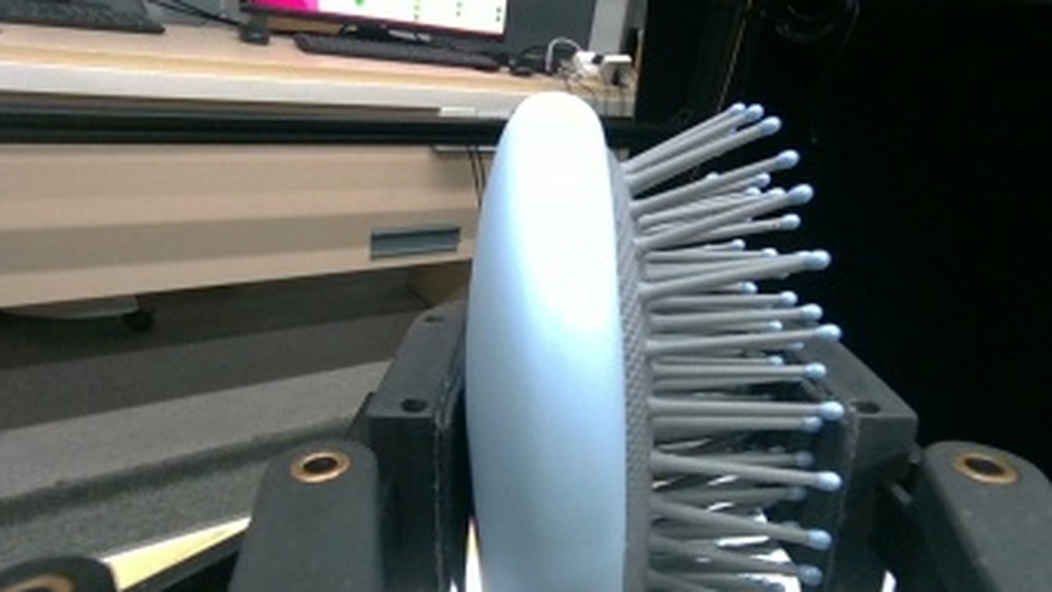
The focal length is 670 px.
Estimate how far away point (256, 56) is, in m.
1.241
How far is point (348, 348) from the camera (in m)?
1.767
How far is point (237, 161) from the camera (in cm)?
120.3
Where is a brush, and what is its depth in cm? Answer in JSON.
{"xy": [596, 302], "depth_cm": 7.3}
